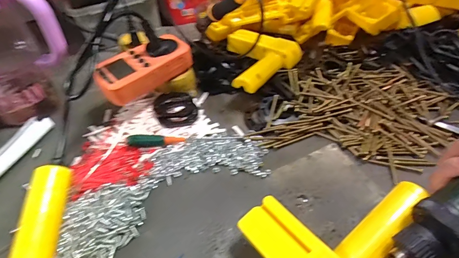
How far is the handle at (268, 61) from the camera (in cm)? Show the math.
Edges: (227, 48), (301, 49)
Real span ≈ 11.6 cm
Apparent span = √((301 - 227)² + (49 - 48)²) = 74 px
Focal length ≈ 290 px
Depth = focal length × real span / apparent span = 290 × 11.6 / 74 = 45.5 cm
